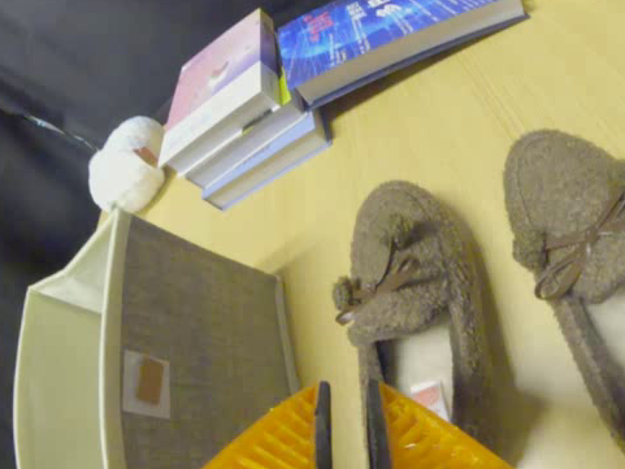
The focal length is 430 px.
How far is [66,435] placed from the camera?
29.1cm

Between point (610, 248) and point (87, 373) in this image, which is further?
point (87, 373)

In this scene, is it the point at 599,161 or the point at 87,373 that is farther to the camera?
the point at 87,373

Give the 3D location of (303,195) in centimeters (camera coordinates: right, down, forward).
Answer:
(-1.0, -4.5, 42.8)

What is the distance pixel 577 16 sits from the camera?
30.6cm

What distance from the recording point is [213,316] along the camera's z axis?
11.57 inches

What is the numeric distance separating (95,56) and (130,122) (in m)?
0.275

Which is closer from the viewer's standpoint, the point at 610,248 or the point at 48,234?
the point at 610,248

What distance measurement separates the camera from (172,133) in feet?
1.543

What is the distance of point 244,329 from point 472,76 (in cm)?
32.8

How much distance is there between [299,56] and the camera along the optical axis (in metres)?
0.427

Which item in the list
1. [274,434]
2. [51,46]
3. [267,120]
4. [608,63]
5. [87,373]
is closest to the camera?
[274,434]

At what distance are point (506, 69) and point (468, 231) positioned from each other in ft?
0.618

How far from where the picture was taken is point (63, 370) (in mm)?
327

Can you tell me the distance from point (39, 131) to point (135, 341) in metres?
0.867

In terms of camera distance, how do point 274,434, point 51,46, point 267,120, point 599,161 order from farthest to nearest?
point 51,46
point 267,120
point 599,161
point 274,434

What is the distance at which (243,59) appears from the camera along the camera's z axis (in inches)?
17.92

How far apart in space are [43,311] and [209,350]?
0.200m

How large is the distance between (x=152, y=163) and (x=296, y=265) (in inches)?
13.49

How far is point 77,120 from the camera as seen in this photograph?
0.852 metres

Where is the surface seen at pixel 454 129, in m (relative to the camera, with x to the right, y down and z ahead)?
(0.122, -0.105, 0.345)

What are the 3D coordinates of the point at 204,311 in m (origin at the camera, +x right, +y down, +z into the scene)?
(-0.076, 0.061, 0.289)

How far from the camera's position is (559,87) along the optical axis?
11.48 inches
